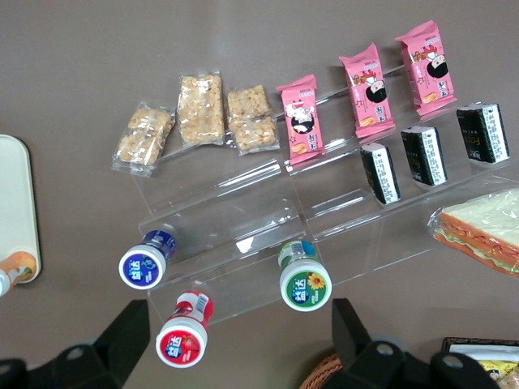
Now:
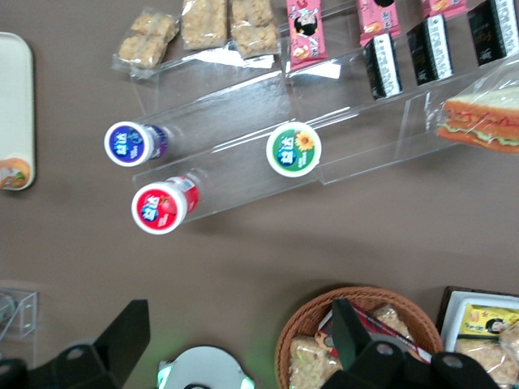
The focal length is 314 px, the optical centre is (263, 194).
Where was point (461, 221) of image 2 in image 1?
[456, 279]
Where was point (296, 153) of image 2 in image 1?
[309, 292]
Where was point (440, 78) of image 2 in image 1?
[435, 184]
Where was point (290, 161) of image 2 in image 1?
[304, 299]
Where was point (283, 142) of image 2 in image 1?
[296, 283]
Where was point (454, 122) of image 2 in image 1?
[450, 232]
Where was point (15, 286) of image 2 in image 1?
hidden
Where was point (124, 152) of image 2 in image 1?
[139, 277]
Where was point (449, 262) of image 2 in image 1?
[446, 316]
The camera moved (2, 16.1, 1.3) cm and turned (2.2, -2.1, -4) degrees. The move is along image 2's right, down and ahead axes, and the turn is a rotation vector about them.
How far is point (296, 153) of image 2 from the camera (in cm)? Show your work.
Same point in image 1: (309, 292)
Lens distortion: small
With the camera's turn undone = (309, 292) rotated by (-2.2, 2.1, 4) degrees = (314, 309)
Shift in y = 309 - 153 = 156 px
Pixels from centre = 309 - 194 = 115 px
Depth = (focal length * move down - pixels from centre * move ahead) / shift = (314 * 16.1 - 115 * 1.3) / 156 = (5055.4 - 149.5) / 156 = 4905.9 / 156 = 31.4 cm
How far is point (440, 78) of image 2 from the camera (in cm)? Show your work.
Same point in image 1: (435, 184)
Lens distortion: small
With the camera's turn undone = (435, 184) rotated by (-2.2, 2.1, 4) degrees = (450, 209)
Shift in y = 209 - 78 = 131 px
Pixels from centre = 209 - 194 = 15 px
Depth = (focal length * move down - pixels from centre * move ahead) / shift = (314 * 16.1 - 15 * 1.3) / 131 = (5055.4 - 19.5) / 131 = 5035.9 / 131 = 38.4 cm
